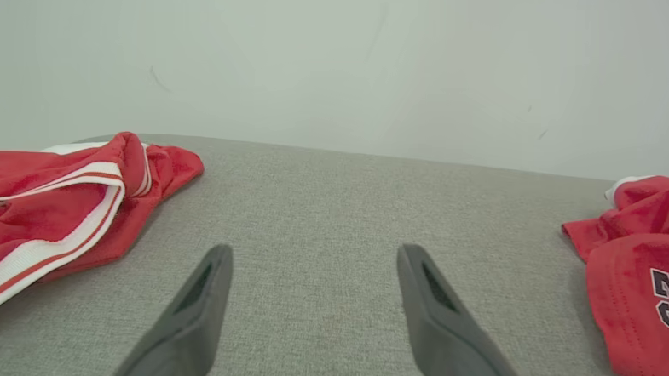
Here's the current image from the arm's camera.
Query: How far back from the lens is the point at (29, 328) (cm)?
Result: 19.2cm
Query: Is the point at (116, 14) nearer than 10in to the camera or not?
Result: no
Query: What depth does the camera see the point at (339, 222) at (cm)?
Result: 29.4cm
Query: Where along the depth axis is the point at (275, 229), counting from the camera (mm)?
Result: 280mm
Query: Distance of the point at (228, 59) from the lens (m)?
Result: 0.558m
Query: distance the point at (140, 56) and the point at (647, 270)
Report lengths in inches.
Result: 22.9in
